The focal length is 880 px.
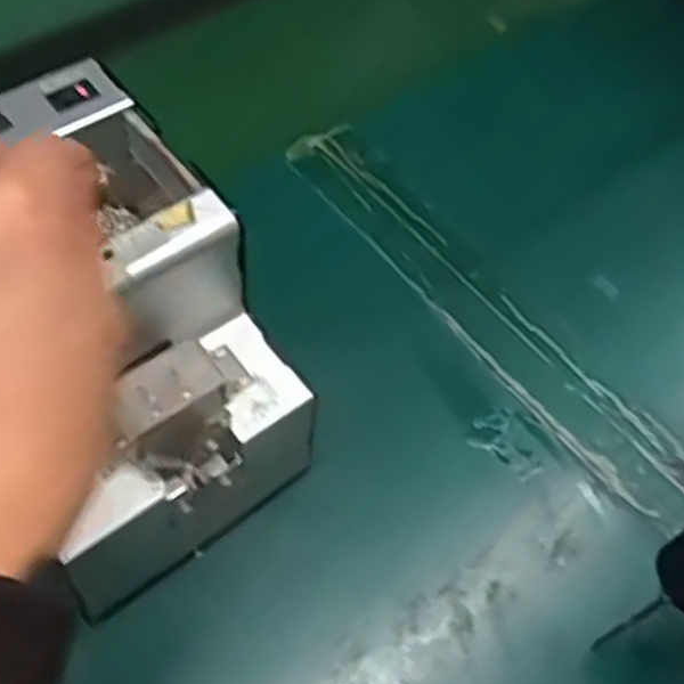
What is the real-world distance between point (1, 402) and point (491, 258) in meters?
0.559

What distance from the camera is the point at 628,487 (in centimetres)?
46.7

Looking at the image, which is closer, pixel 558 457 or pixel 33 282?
pixel 33 282

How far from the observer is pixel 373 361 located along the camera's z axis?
1.638 ft

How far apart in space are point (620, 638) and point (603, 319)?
0.308 m

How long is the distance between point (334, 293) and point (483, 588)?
18.5 centimetres

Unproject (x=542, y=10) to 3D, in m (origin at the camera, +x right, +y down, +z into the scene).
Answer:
(0.163, -0.269, 0.692)

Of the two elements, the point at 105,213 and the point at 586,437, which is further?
the point at 586,437

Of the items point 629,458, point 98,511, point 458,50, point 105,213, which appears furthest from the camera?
point 458,50

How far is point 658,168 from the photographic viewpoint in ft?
2.155

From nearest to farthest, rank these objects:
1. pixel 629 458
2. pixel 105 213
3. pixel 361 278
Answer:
1. pixel 105 213
2. pixel 629 458
3. pixel 361 278

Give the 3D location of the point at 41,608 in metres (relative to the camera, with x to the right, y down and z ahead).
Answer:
(-0.066, 0.058, 0.203)

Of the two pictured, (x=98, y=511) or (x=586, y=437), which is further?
(x=586, y=437)

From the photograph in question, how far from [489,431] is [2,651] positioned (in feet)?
1.043

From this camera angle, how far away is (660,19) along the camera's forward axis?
0.689 metres

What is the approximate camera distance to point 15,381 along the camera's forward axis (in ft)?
0.672

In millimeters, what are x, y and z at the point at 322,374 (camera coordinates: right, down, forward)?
(-11, 17, 502)

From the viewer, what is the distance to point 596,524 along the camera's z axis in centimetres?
45.5

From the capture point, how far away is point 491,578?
438 mm

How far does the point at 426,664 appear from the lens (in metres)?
0.416

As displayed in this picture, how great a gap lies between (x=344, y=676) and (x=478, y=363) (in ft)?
0.581

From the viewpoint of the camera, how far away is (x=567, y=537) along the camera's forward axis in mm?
451

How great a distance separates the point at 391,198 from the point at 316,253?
64 mm
